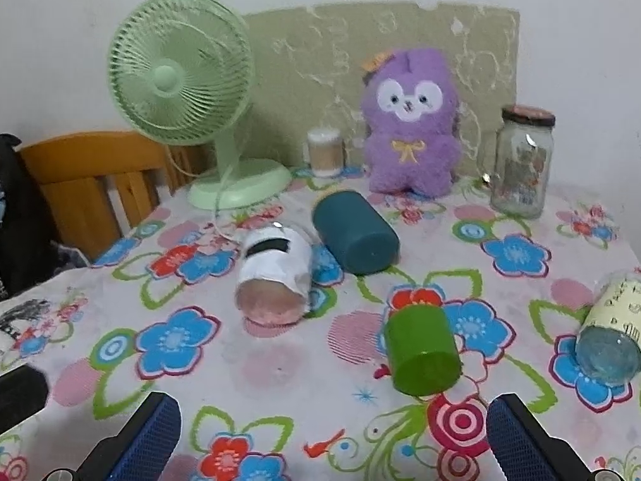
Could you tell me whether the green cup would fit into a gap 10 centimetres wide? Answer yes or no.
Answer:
yes
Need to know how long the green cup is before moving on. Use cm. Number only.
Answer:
6.8
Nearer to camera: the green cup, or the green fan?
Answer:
green cup
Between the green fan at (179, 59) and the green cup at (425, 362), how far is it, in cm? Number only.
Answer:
43.6
